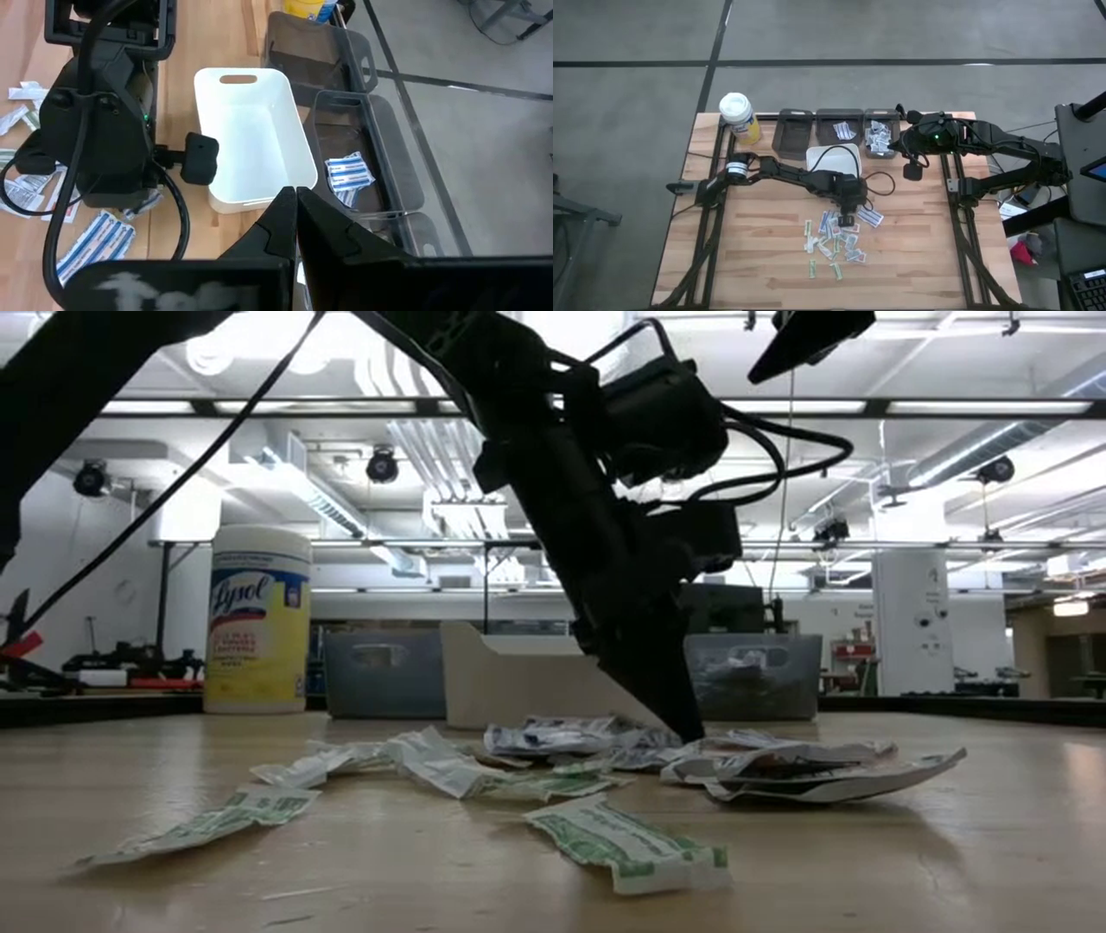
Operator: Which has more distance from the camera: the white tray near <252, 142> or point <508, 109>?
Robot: point <508, 109>
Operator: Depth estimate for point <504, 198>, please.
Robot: 181.1 centimetres
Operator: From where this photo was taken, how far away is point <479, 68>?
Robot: 246.4 centimetres
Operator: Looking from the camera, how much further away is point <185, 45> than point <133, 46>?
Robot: 29.8 centimetres
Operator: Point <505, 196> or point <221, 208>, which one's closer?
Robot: point <221, 208>
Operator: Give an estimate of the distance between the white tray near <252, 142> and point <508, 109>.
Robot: 273.0 centimetres
